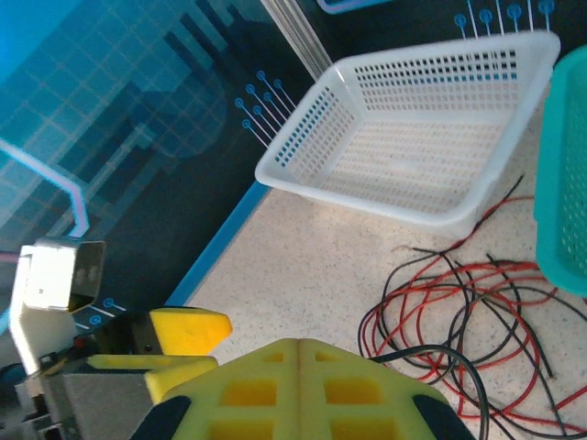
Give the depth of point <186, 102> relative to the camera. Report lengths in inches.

25.1 in or so.

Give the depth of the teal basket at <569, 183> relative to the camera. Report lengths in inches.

12.2 in or so.

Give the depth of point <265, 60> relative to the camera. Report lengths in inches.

27.9 in or so.

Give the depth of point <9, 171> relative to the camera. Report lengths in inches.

20.1 in or so.

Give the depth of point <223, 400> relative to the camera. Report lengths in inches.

2.6 in or so.

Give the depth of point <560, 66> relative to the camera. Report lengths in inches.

13.8 in or so.

